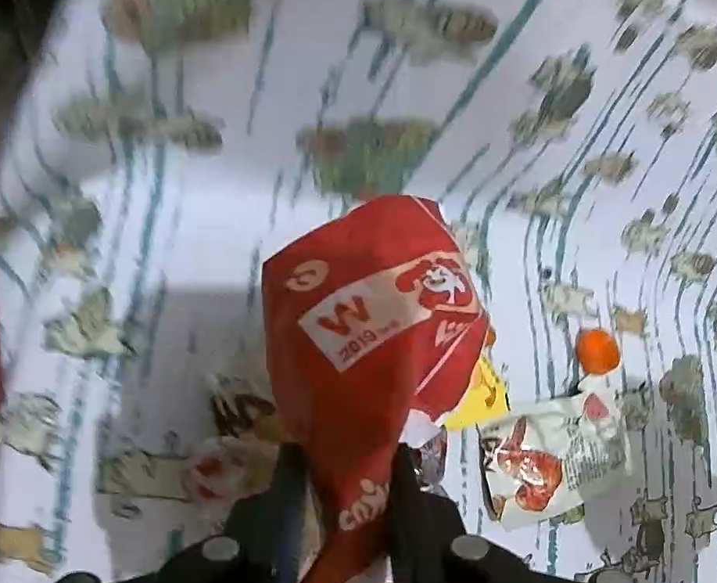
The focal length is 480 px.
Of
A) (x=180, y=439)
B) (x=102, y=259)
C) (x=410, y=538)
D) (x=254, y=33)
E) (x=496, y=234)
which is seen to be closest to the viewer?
(x=410, y=538)

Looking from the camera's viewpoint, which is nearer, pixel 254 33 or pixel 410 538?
pixel 410 538

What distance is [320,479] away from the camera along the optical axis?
10.0 centimetres

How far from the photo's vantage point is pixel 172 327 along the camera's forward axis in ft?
0.741

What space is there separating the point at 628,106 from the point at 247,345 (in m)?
0.254

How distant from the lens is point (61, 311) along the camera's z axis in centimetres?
20.9

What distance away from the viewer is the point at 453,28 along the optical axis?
0.167 meters

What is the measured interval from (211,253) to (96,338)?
0.076 meters

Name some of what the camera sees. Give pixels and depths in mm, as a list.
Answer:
- cat-print cloth (207,213): 256 mm
- crumpled red-and-white snack wrapper (371,338): 109 mm

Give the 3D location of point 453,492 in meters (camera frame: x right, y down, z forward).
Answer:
(0.051, 0.104, 0.232)

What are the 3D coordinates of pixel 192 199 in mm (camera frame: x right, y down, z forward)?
(-92, -53, 256)

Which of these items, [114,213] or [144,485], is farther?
[114,213]

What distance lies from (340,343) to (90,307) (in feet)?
0.554

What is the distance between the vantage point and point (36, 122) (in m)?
0.169

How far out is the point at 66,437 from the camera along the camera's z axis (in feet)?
0.616

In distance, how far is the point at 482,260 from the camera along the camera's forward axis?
0.298m

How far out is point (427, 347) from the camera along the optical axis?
11.3 cm

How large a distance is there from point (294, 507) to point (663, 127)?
30.6 centimetres
